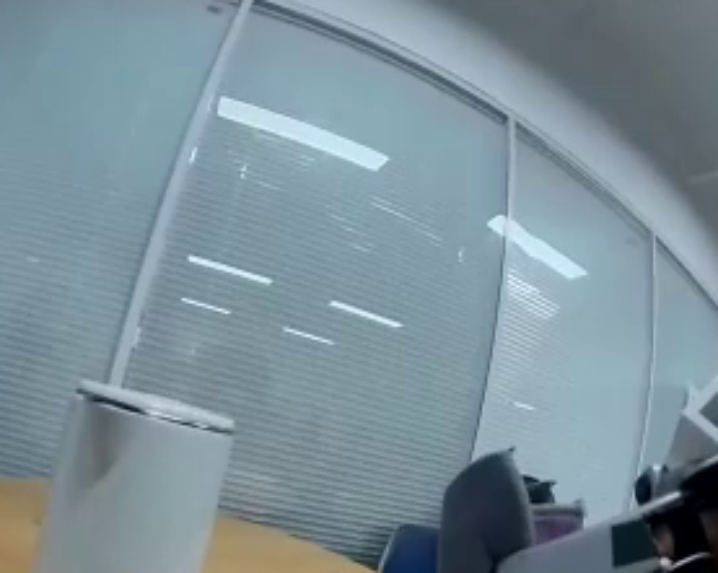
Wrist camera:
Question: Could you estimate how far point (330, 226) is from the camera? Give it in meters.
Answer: About 1.127 meters

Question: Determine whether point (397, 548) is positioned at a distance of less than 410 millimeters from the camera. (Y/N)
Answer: N

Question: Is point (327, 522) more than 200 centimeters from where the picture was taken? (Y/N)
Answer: N

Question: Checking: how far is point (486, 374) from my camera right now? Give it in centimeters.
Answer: About 124.8 centimeters

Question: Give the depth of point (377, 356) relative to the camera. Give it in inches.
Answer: About 43.2 inches

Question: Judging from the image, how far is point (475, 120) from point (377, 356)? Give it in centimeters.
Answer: About 96.7 centimeters

